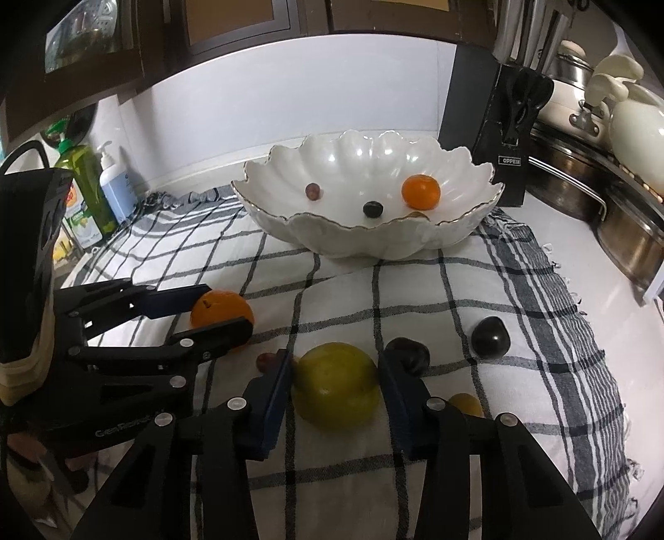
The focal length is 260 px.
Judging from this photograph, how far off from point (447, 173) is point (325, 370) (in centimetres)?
29.2

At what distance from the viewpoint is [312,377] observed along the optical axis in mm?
112

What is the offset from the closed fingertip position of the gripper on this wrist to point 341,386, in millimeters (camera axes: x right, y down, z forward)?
(1, 8, -22)

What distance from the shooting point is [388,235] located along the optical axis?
0.161 metres

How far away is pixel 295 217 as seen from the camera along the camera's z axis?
16.1 centimetres

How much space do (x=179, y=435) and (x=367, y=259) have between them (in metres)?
0.198

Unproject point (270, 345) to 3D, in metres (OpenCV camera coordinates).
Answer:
(-0.046, 0.042, 0.174)

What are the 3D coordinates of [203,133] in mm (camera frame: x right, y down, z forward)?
(-233, -269, 349)

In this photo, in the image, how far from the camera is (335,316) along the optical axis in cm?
18.8

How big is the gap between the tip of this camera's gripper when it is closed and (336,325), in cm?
5.4

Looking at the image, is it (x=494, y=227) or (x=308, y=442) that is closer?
(x=308, y=442)

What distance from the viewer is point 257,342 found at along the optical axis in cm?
17.7

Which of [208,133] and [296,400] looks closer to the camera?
[296,400]

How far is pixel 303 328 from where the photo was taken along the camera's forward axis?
18.3 cm

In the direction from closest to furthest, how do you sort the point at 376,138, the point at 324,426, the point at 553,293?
1. the point at 324,426
2. the point at 553,293
3. the point at 376,138

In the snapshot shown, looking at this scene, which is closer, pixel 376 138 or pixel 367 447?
pixel 367 447

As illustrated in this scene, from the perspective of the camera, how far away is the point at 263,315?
195 millimetres

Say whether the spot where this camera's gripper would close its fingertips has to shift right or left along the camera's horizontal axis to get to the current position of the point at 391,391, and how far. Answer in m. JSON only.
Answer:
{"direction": "right", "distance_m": 0.021}

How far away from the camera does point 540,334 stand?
152mm

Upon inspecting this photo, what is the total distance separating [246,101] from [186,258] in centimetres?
28.0

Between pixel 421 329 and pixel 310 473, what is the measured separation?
0.392 ft

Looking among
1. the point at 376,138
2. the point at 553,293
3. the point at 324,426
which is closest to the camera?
the point at 324,426

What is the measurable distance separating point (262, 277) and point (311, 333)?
0.080m

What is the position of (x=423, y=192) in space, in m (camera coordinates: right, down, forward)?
(0.096, -0.102, 0.256)

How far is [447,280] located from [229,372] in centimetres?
18.6

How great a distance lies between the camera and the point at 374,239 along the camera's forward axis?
0.549 feet

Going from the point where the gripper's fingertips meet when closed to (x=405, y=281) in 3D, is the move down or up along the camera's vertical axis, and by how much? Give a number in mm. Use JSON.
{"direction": "up", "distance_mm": 41}
